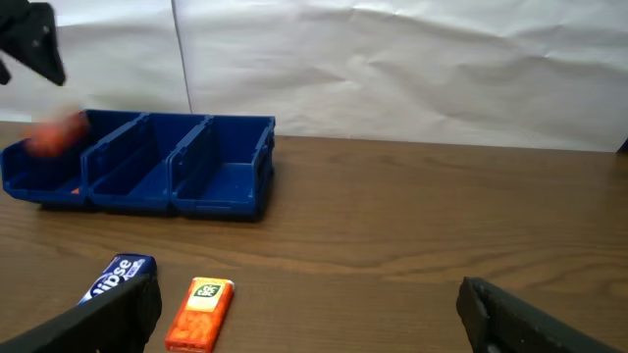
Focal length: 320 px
Q: If the goal is to get the orange box at (197, 323) nearer the photo's vertical midline, should I tap its left or right side?
A: left
Q: If you cut the picture in two and binned the half with the orange box at (197, 323), which half, right or left, did you bin?
A: left
Q: Is the gripper's left side, from the camera's view, the side facing the blue wrapper?
A: yes
Q: Which side should I shove the blue wrapper from, left or right, so it slides out of the frame across the closer side edge?
A: right
